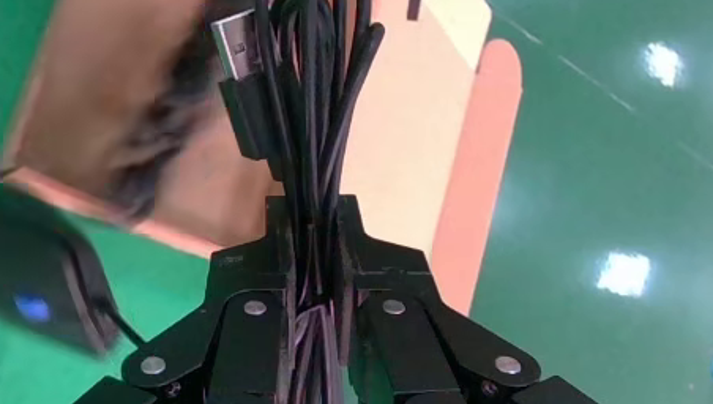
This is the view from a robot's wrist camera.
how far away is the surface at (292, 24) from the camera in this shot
13.9 cm or so.
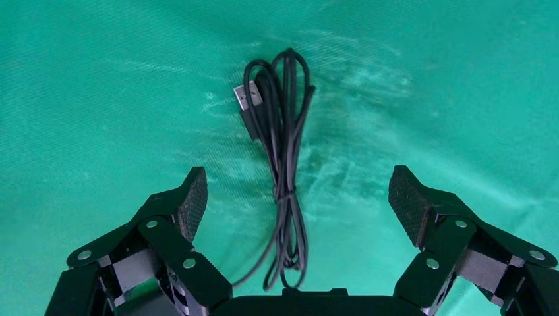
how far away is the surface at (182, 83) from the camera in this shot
13.5 cm or so.
